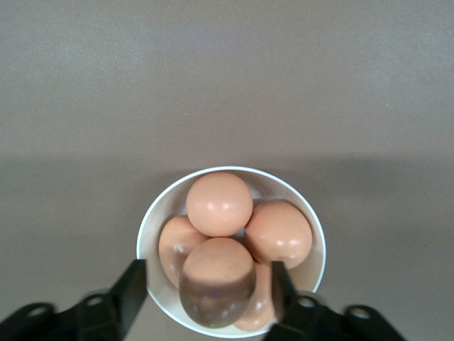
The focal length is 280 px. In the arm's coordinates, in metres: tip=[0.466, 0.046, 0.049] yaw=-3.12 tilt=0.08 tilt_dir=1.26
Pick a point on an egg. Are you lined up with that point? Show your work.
Egg: at (217, 281)
Where the gripper would land: (210, 271)
Error right in the picture ≈ 0.005 m
Error up in the picture ≈ 0.007 m (as if seen from straight overhead; perspective puts the point's pixel below the landing spot)
Picture right, in the arm's axes = (cos(yaw), sin(yaw)) = (cos(-3.12), sin(-3.12)) = (-1.000, -0.022)
Picture up, in the arm's axes = (-sin(yaw), cos(yaw)) = (0.022, -1.000)
Move = error right * picture right + error up * picture up = 0.005 * (-1.000, -0.022) + 0.007 * (0.022, -1.000) = (-0.005, -0.007) m
New position = tip + move = (0.466, 0.046) + (-0.005, -0.007) = (0.461, 0.039) m
Length of the move = sqrt((-0.005)^2 + (-0.007)^2) = 0.009 m
Lined up (within 0.02 m)? 0.009 < 0.02, so yes
